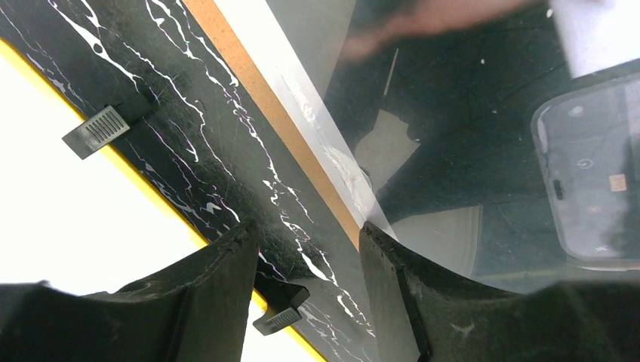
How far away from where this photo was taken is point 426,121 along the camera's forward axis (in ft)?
0.322

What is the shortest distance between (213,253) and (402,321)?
0.056 m

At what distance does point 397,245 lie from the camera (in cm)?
10.6

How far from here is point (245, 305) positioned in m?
0.120

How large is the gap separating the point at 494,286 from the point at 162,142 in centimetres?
18.2

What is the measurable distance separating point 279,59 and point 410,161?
0.182 feet

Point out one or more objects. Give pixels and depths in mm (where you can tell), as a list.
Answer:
- clear sheet (301, 90)
- brown backing board (256, 83): 120 mm

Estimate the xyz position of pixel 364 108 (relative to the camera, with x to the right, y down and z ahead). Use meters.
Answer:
(0.016, -0.024, 0.105)

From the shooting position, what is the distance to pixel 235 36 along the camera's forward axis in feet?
0.358

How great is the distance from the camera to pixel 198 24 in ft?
0.383

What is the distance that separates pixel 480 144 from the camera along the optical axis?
0.095m

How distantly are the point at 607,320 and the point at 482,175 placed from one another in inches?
3.04

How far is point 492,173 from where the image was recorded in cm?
10.0

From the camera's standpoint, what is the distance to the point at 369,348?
0.256 meters

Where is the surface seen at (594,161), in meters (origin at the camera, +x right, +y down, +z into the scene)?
(0.073, -0.006, 0.084)

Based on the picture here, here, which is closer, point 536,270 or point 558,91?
point 558,91

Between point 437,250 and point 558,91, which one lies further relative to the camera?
point 437,250

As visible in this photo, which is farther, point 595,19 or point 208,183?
point 208,183
